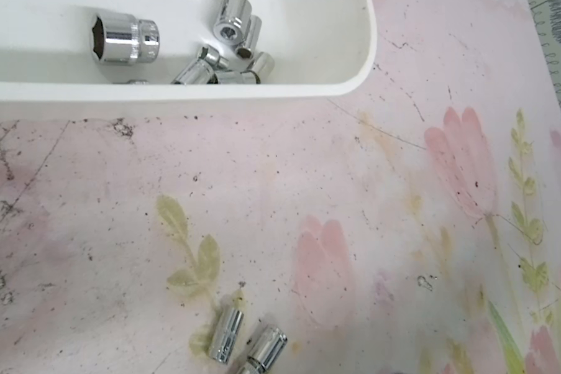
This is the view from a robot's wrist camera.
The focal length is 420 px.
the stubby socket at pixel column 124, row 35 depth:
0.21 meters.
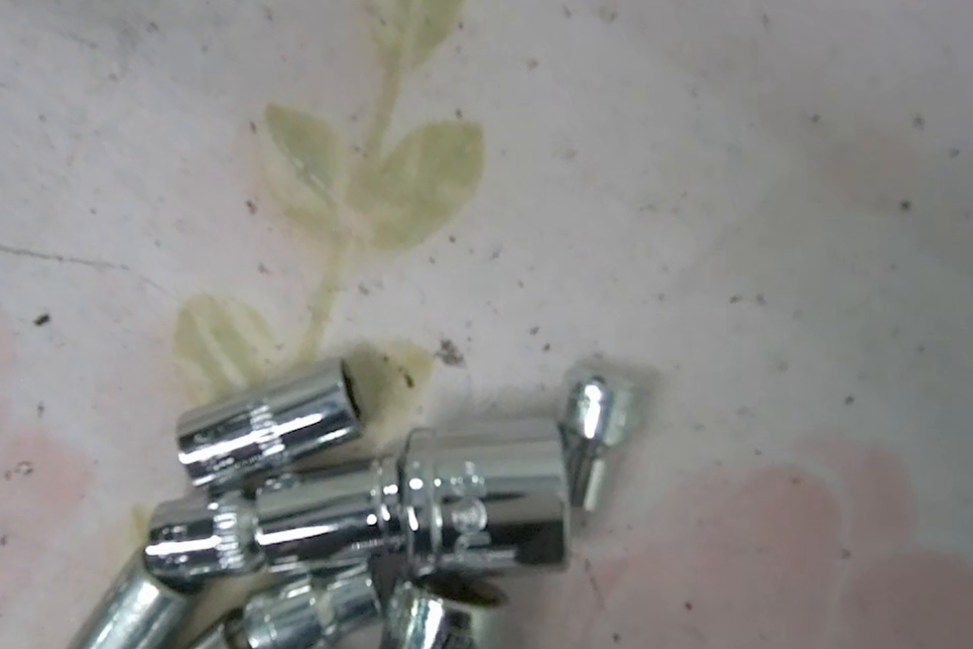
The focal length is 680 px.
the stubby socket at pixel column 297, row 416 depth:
0.10 meters.
